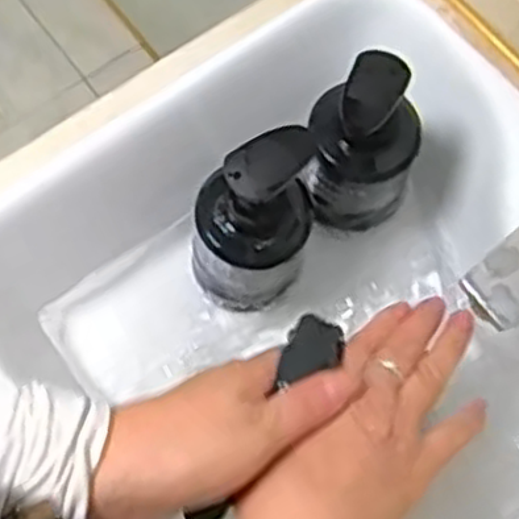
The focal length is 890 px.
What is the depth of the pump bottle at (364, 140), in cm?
55.5
